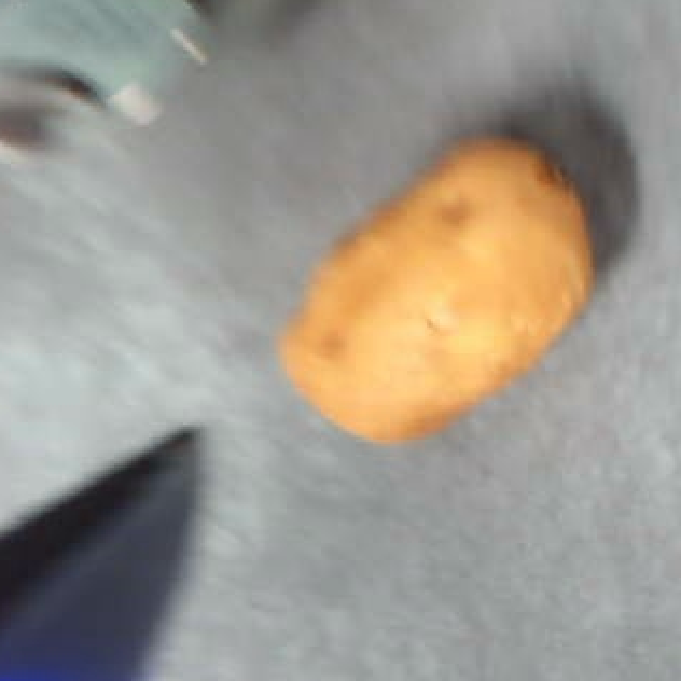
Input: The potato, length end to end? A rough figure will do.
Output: 0.09 meters.
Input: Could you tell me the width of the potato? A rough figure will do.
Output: 0.05 meters.
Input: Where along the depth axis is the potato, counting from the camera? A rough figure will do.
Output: 0.23 meters.
